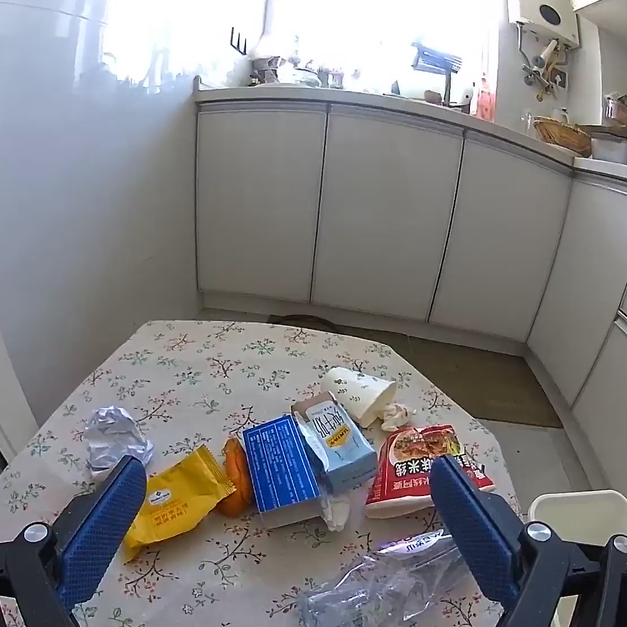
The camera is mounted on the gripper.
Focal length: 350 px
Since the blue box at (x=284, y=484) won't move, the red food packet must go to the left in the image to meet it.
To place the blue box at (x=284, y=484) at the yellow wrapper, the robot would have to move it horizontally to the left in the image.
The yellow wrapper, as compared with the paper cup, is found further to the left in the image.
